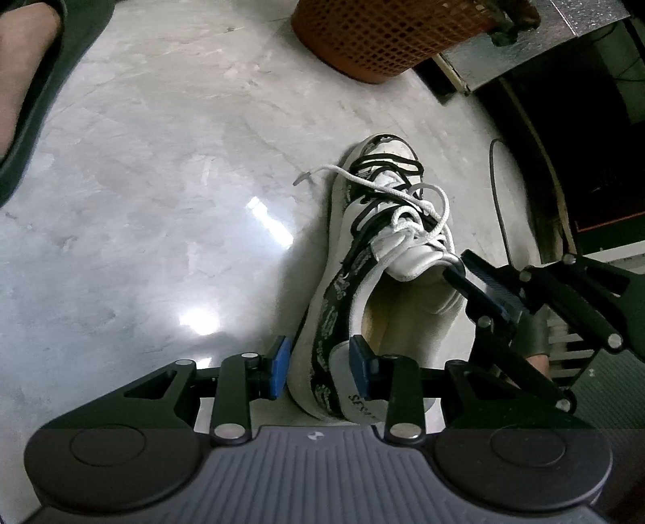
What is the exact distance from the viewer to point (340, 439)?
2.28 inches

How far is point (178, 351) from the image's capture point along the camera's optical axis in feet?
0.642

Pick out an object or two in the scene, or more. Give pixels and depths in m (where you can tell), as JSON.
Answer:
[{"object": "grey cable", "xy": [495, 193]}, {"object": "orange mesh basket", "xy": [374, 36]}, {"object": "dark slipper", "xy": [72, 52]}, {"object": "white sneaker", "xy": [407, 258], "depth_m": 0.174}]

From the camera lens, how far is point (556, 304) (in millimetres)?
113

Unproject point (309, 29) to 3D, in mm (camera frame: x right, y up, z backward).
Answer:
(-11, 310, -296)

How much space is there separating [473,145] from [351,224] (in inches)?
18.59

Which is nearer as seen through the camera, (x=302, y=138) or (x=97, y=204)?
(x=97, y=204)

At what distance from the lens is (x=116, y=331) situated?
0.173 metres

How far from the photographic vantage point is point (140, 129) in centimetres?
20.2

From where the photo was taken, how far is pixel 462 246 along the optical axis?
41.1 centimetres

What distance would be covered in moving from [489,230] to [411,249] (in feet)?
1.299

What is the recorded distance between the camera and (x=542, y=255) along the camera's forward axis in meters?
0.659

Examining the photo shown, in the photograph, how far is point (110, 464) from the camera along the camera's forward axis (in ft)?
0.131

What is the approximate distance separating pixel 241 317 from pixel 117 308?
96 millimetres

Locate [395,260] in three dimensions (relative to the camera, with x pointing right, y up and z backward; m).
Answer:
(0.046, 0.005, -0.176)

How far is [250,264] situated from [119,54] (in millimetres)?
259

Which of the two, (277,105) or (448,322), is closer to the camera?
(448,322)

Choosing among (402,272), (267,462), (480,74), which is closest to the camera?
(267,462)
